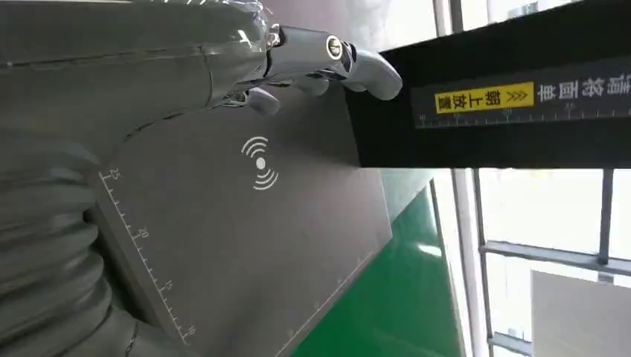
Estimate the true distance between the point at column 357, row 36 and the point at column 101, row 242.
[A] 14.6 cm
[B] 28.8 cm
[C] 40.5 cm
[D] 20.5 cm
[C]
what depth is the point at column 357, row 36 at
[A] 45.8 cm
[B] 107.8 cm
[C] 70.3 cm
[A]
ok so the point at column 406, row 83 and the point at column 101, row 242, which one is further away from the camera in this shot
[A] the point at column 101, row 242
[B] the point at column 406, row 83
[B]
